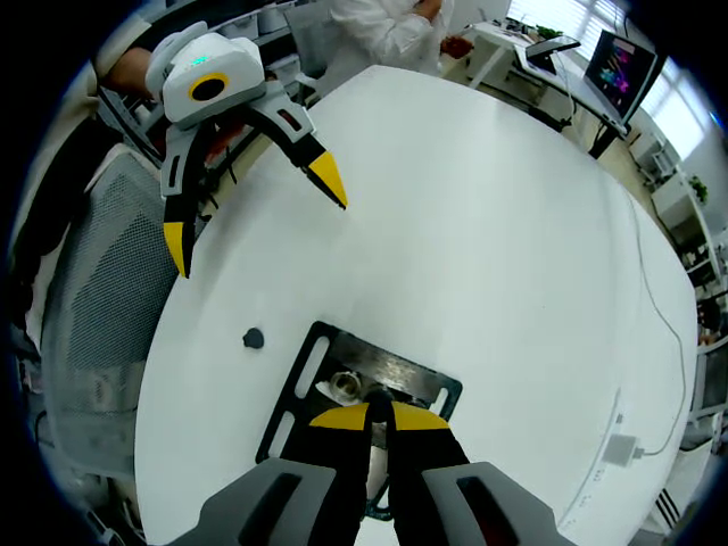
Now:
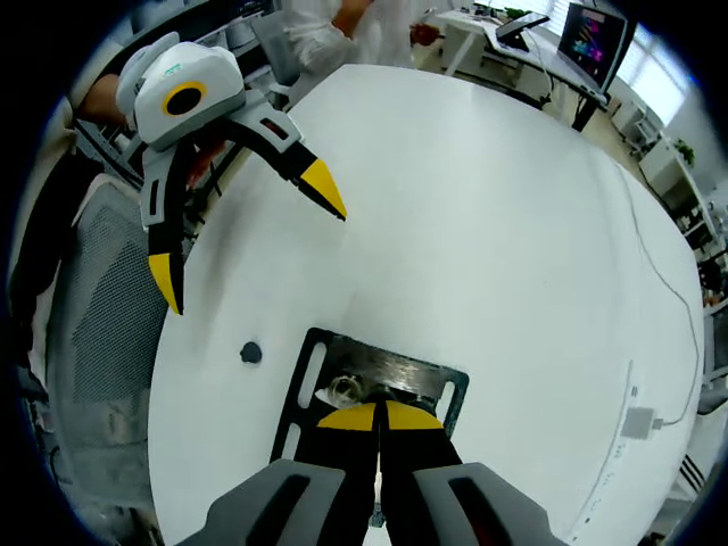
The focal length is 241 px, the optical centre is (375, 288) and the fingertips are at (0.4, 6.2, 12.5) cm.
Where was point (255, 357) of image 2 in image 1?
[257, 343]
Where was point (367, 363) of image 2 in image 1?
[369, 361]
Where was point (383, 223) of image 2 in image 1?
[390, 223]
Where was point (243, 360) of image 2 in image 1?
[245, 344]
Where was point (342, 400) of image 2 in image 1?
[341, 395]
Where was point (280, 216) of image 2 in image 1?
[291, 204]
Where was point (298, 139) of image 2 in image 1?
[310, 131]
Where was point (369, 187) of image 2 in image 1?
[379, 186]
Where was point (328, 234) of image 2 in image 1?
[335, 228]
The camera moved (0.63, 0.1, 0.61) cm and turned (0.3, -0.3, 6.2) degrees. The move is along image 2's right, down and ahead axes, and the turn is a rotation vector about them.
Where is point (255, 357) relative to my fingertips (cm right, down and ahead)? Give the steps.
Match in image 1: (257, 343)
Lens distortion: too large to triangulate
Depth ≈ 17.5 cm
Right of the camera ≈ -9.8 cm
Down from the camera ≈ 5.7 cm
Offset = (right, down, depth) − fingertips = (-9.8, 5.7, 17.5) − (0.4, 6.2, 12.5) = (-10.2, -0.5, 5.0) cm
Between the fingers? no
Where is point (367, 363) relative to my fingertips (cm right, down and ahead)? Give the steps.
Match in image 1: (369, 361)
Lens distortion: small
Without the rotation = (369, 361) rotated by (-0.3, 0.3, -6.2) degrees = (378, 363)
Parallax in x = 378 − 367 = 11 px
Pixels from centre = 378 − 375 = 3 px
Depth = (focal length × move right − pixels from centre × move ahead) ÷ parallax = (241 × 0.63 − 3 × 0.61) ÷ 11 = (151.83 − 1.83) ÷ 11 = 150 ÷ 11 = 13.6 cm
Right of the camera ≈ -0.4 cm
Down from the camera ≈ 4.4 cm
Offset = (right, down, depth) − fingertips = (-0.4, 4.4, 13.6) − (0.4, 6.2, 12.5) = (-0.8, -1.8, 1.1) cm
Between the fingers? maybe
